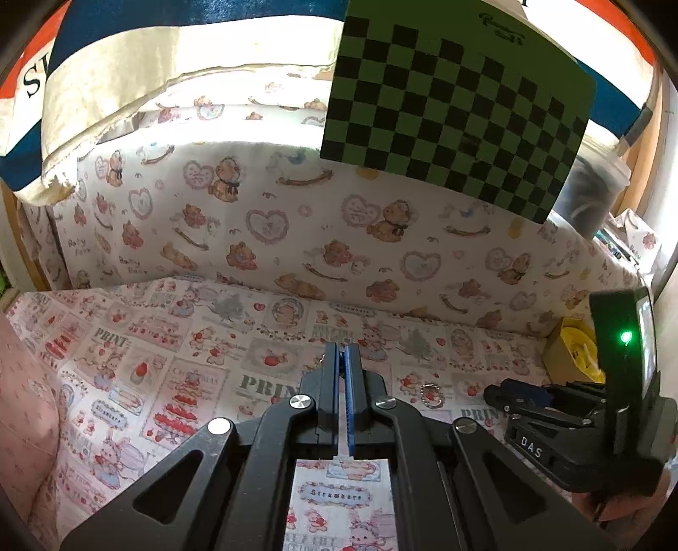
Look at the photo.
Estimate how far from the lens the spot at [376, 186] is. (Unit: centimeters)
Close to 16.9 cm.

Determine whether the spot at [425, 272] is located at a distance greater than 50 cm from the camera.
no

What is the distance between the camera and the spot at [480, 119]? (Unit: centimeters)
11.0 cm from the camera.

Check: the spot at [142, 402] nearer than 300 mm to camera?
yes

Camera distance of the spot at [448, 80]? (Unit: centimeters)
Its depth is about 9.8 cm.

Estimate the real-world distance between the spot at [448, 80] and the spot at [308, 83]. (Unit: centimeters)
Best guess: 17.3 cm.

